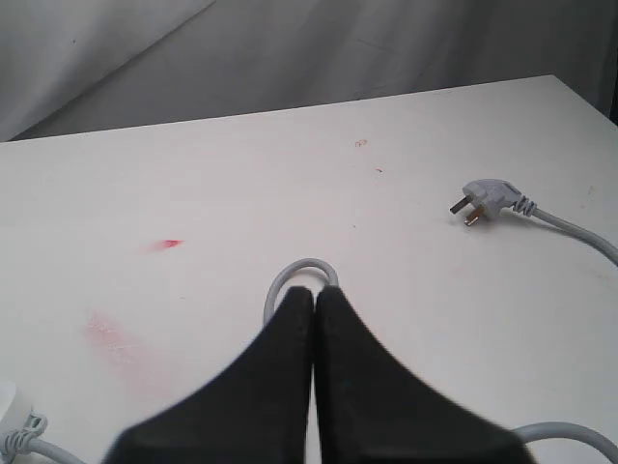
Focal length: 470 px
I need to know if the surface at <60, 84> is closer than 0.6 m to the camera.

No.

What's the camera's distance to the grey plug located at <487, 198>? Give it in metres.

0.397

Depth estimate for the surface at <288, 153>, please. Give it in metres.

0.570

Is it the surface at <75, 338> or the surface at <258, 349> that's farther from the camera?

surface at <75, 338>

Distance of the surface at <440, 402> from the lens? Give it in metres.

0.067

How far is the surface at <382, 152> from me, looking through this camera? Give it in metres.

0.544

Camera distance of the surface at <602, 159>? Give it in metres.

0.476

